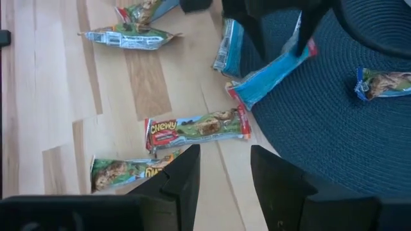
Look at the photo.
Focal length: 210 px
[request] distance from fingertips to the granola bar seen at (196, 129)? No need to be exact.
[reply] 13 cm.
